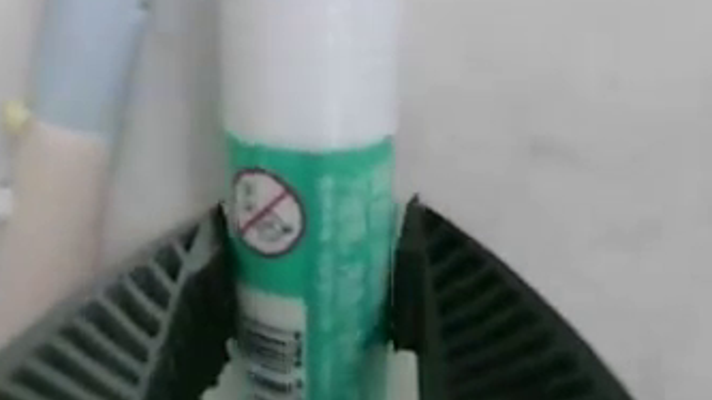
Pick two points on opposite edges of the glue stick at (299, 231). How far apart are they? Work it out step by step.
True span ≈ 2.0 cm
Edge pixels: (231, 231), (394, 233)
Apparent span = √((394 − 231)² + (233 − 231)²) = 163 px
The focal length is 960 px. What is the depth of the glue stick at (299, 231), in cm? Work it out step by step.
Depth = focal length × true span / apparent span = 960 × 2.0 / 163 = 11.8 cm
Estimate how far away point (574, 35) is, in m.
0.13
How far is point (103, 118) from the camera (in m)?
0.13
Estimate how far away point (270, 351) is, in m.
0.12
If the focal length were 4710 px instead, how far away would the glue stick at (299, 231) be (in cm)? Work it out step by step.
Depth = focal length × true span / apparent span = 4710 × 2.0 / 163 = 57.8 cm
